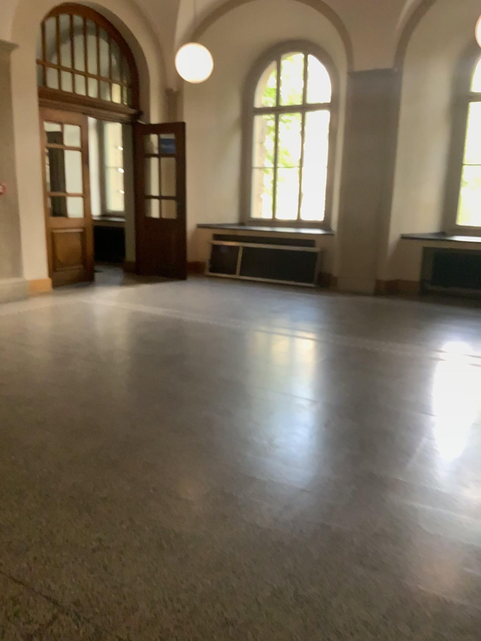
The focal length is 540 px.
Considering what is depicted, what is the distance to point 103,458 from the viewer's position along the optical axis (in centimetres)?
301

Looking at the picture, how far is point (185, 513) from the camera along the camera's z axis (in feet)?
8.27

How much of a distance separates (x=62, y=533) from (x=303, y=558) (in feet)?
3.42

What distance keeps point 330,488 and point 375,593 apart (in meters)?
0.74

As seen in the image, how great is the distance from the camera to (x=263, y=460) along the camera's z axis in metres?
3.04

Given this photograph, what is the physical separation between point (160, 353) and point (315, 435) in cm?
196

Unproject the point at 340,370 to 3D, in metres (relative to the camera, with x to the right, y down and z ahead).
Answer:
(0.87, 0.49, 4.62)

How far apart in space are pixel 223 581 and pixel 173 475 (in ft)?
2.73

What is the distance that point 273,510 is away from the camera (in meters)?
2.56

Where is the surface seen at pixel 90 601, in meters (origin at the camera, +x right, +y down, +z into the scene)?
(-0.55, 1.05, 1.97)

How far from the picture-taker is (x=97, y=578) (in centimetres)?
208

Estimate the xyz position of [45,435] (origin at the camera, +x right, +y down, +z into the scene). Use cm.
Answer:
(-119, 75, 329)

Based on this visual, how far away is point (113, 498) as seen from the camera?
262cm

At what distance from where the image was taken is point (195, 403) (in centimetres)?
382

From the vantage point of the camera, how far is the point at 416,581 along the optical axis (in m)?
2.11

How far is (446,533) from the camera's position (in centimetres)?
242

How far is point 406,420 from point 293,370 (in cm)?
118
